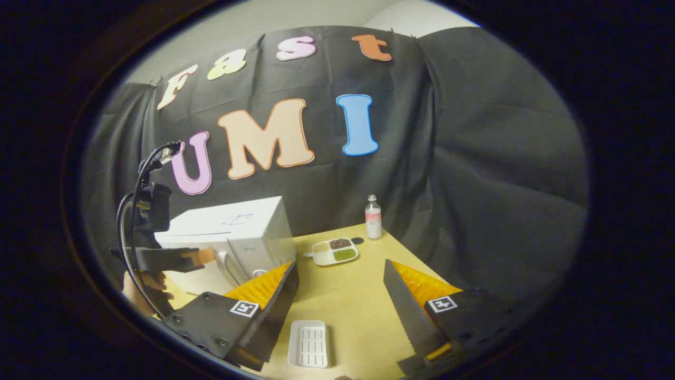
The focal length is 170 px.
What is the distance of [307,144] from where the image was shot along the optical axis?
0.62 m

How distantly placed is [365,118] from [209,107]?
2.273 ft

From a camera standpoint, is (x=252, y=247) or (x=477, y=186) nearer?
(x=252, y=247)

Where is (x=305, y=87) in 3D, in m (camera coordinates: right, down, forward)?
(-0.129, -0.483, 0.541)

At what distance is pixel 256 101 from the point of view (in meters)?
0.52

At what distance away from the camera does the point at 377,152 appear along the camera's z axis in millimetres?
697

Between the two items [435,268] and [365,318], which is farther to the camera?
[435,268]

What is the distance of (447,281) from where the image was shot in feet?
2.50

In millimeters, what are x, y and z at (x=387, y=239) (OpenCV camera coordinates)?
(193, 198, 624)

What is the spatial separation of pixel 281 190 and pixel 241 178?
0.18 metres

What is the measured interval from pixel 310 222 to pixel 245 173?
0.36m

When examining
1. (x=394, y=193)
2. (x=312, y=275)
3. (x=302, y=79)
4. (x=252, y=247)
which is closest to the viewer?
(x=252, y=247)

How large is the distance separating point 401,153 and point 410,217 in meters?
0.40

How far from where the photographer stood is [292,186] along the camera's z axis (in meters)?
0.67

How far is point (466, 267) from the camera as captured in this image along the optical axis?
0.63 m

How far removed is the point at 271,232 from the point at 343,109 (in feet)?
1.87

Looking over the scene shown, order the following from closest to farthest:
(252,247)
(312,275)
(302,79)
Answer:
1. (252,247)
2. (312,275)
3. (302,79)

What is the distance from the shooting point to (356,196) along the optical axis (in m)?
0.74

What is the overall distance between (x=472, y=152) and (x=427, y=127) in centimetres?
26.0

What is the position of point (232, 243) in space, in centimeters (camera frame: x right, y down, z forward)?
(-20.2, 10.6, 27.0)

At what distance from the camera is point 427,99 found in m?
0.62

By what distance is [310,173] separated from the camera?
0.67 metres

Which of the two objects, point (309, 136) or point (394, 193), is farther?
point (394, 193)
